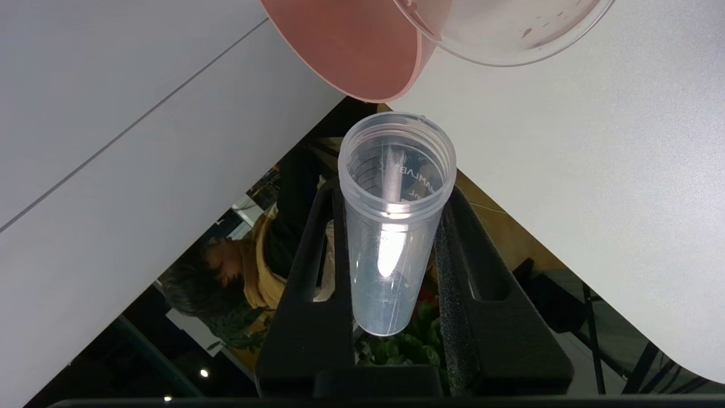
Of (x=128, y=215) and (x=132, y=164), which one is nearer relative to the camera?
(x=132, y=164)

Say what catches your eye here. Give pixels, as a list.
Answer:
- empty clear tube (396, 221)

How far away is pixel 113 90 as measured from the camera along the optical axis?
316mm

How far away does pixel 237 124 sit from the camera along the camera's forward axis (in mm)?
525

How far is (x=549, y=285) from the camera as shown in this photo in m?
2.136

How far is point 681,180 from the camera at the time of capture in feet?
0.740

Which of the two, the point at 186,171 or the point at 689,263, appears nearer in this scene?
the point at 689,263

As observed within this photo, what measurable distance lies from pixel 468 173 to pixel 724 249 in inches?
8.20

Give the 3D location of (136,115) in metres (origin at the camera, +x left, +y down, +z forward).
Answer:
(0.219, -0.084, 0.356)

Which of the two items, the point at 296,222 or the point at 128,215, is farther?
the point at 296,222

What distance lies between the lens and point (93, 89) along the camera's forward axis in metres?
0.300

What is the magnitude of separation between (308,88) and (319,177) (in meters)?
0.419

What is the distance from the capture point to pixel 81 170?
34.8 cm

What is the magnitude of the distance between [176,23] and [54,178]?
0.589 feet

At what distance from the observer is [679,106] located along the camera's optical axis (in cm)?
19.6

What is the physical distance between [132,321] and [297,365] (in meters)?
3.716

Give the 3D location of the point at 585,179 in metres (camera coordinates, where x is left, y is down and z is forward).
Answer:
(-0.176, -0.017, 0.281)

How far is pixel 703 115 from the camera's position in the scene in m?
0.191
